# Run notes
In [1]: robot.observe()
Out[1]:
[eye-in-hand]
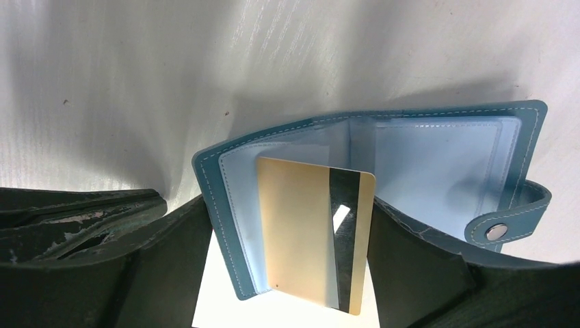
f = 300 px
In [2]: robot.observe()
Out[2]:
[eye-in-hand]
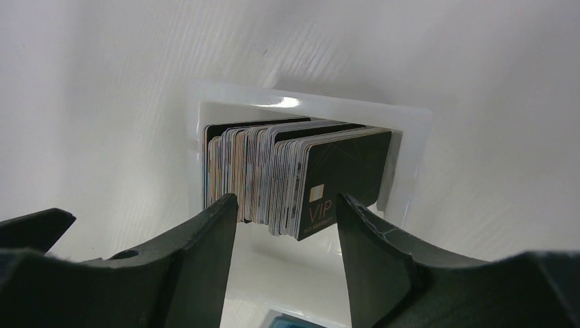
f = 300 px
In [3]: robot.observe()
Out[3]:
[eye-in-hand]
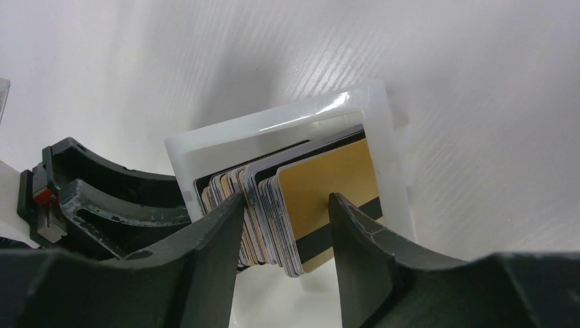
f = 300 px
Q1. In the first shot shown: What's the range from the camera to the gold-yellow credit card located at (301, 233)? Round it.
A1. It's about 13 cm away.

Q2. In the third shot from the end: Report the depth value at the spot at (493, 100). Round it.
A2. Estimated at 14 cm.

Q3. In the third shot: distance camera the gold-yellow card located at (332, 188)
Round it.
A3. Roughly 15 cm.

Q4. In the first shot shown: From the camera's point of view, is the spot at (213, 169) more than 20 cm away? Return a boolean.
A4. False

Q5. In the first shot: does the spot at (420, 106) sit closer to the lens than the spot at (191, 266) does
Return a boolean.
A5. False

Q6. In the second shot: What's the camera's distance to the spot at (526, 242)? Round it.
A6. I'd estimate 20 cm.

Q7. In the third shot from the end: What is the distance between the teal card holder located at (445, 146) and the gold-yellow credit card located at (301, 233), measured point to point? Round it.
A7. Straight line: 8 cm.

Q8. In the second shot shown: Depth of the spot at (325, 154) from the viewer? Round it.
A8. The spot at (325, 154) sits about 15 cm away.

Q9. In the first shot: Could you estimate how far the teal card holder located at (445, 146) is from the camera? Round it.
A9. About 14 cm.

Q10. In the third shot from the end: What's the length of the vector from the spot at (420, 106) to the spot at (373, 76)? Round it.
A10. About 3 cm, straight-line.

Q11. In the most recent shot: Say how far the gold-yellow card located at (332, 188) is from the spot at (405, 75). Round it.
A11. I'd say 8 cm.

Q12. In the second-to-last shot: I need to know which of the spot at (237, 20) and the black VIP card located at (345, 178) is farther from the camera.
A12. That would be the spot at (237, 20).

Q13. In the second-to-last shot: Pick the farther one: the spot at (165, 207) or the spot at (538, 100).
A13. It would be the spot at (165, 207).

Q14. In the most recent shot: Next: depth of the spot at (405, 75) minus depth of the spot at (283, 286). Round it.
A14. That's about -9 cm.

